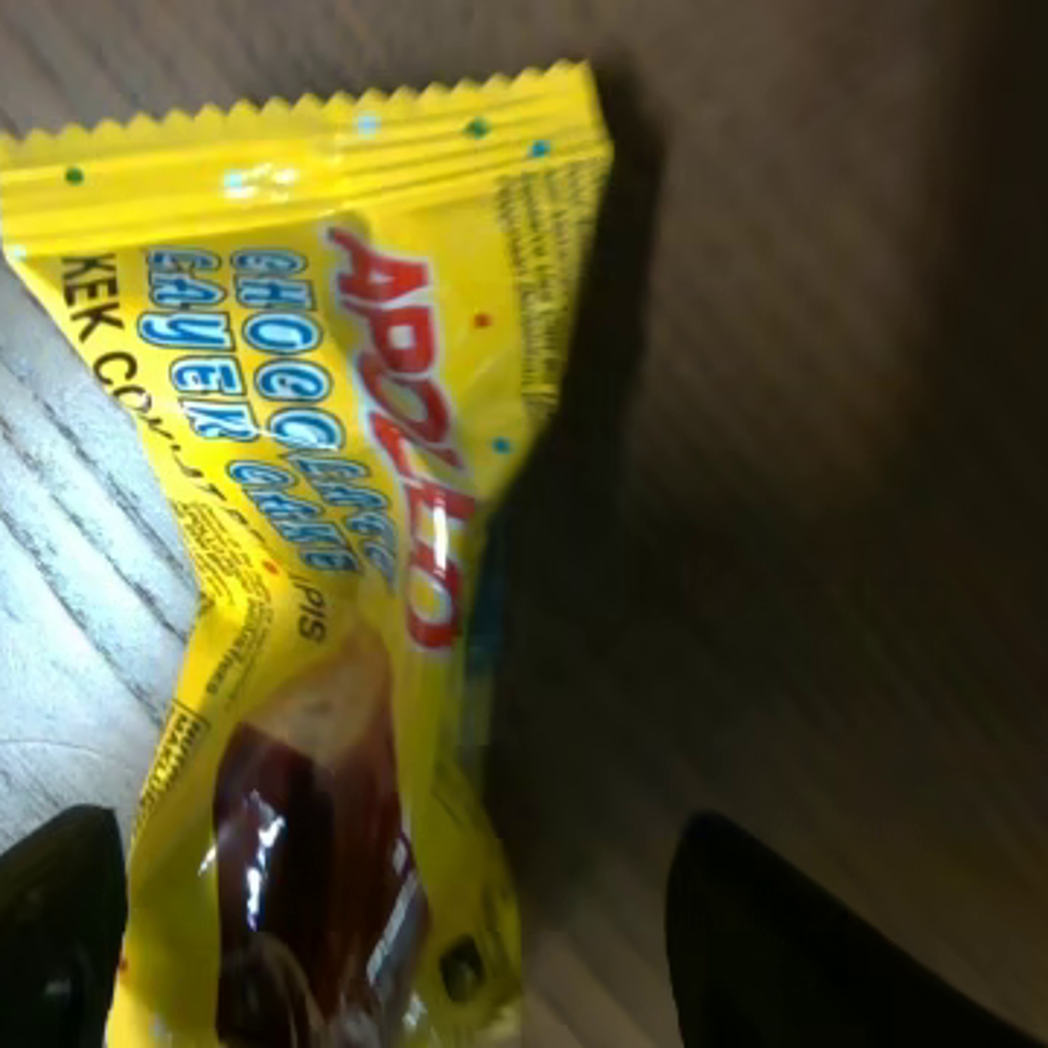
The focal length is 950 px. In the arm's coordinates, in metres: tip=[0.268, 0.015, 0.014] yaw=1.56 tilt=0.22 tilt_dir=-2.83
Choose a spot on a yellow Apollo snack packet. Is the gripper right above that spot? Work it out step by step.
Yellow Apollo snack packet: pixel (301, 260)
Spot straight below the gripper: (379, 859)
Offset right in the picture ~ -0.007 m
Offset up in the picture ~ 0.058 m
Picture right, in the arm's axes = (cos(yaw), sin(yaw)) = (cos(1.56), sin(1.56)) = (0.011, 1.000)
Picture up, in the arm's axes = (-sin(yaw), cos(yaw)) = (-1.000, 0.011)
Move = offset right * picture right + offset up * picture up = -0.007 * (0.011, 1.000) + 0.058 * (-1.000, 0.011) = (-0.058, -0.006) m
Goal = tip + move = (0.268, 0.015) + (-0.058, -0.006) = (0.210, 0.009) m
Length of the move = sqrt((-0.058)**2 + (-0.006)**2) = 0.058 m
Lined up (within 0.02 m)? 0.058 >= 0.02, so no
